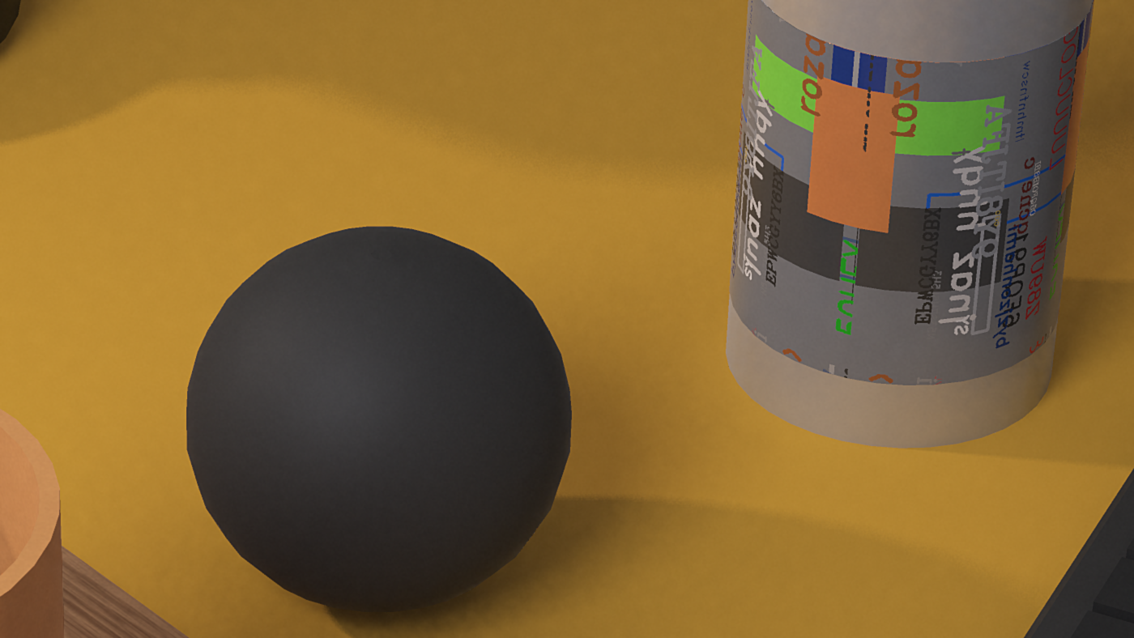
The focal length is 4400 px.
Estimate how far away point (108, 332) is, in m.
0.902
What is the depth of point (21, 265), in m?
0.923
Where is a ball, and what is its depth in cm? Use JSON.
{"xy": [378, 419], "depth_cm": 77.8}
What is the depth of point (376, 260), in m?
0.793
